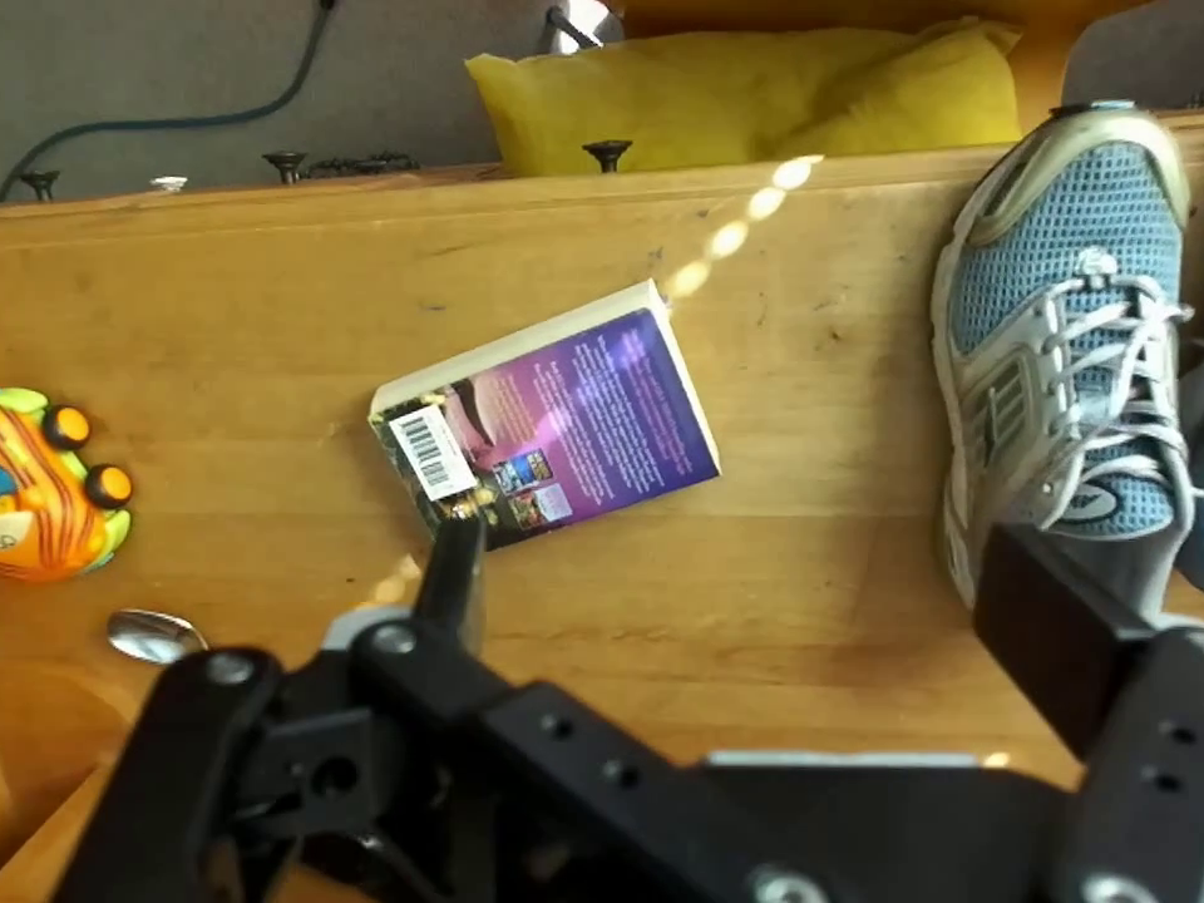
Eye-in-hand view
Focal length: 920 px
how far and which way, in camera directions (left/right, up/down, forward/back), is the orange toy car at (26, 484) from the purple paperback book at (561, 415)?
[a] right 12.3 inches; up 1.5 inches; forward 1.8 inches [b] left 12.3 inches; down 1.5 inches; forward 1.8 inches [c] left 12.3 inches; up 1.5 inches; forward 1.8 inches [d] right 12.3 inches; down 1.5 inches; forward 1.8 inches

b

in this photo, which way does the spoon at (157, 636) have to slide to end up at the purple paperback book at (561, 415): right or left?
[a] right [b] left

a

The spoon at (157, 636) remains still. In the picture, must the purple paperback book at (561, 415) travel down or up to get to it?
[a] up [b] down

b

Is the purple paperback book at (561, 415) too wide to fit in a gripper that opens to 7 inches?
[a] No [b] Yes

a

